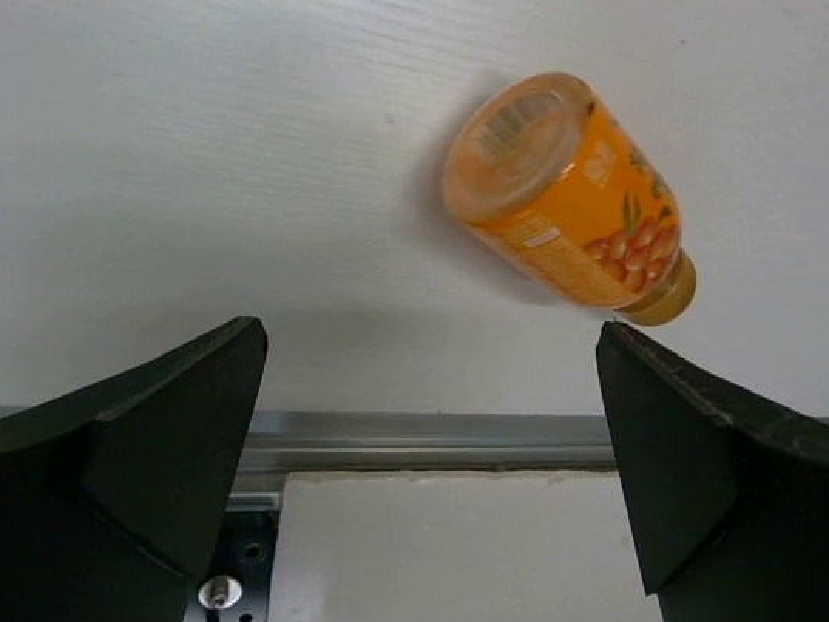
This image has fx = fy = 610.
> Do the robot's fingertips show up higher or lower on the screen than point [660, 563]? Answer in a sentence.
The robot's fingertips are higher in the image.
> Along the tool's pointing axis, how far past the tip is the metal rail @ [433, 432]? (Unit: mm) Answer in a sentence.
The forward distance from the fingertips along the gripper's pointing direction to the metal rail @ [433, 432] is 42 mm.
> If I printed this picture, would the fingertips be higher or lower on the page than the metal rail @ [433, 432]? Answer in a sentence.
The fingertips are higher in the picture.
